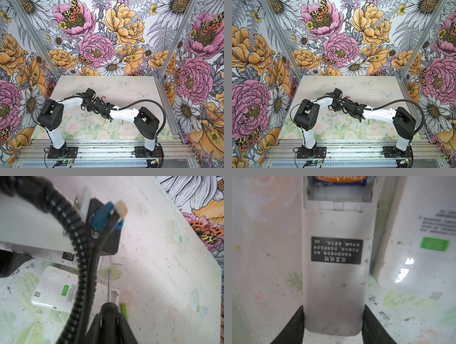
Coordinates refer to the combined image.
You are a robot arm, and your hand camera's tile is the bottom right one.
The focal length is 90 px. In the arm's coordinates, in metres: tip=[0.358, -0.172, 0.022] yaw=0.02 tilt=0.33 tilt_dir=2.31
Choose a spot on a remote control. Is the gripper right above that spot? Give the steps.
Remote control: at (336, 278)
Where the gripper would land: (332, 311)
Error right in the image ≈ 0.006 m
Error up in the image ≈ 0.040 m
Image right, in the arm's axes = (cos(yaw), sin(yaw)) = (cos(0.02), sin(0.02)) = (1.000, 0.020)
Image up, in the arm's axes = (-sin(yaw), cos(yaw)) = (-0.020, 1.000)
Move = error right × image right + error up × image up = 0.006 × (1.000, 0.020) + 0.040 × (-0.020, 1.000) = (0.005, 0.040) m
New position = tip + move = (0.358, -0.172) + (0.005, 0.040) = (0.363, -0.132) m
Length of the move = √(0.005² + 0.040²) = 0.040 m
Lined up (within 0.02 m)? 0.040 ≥ 0.02, so no
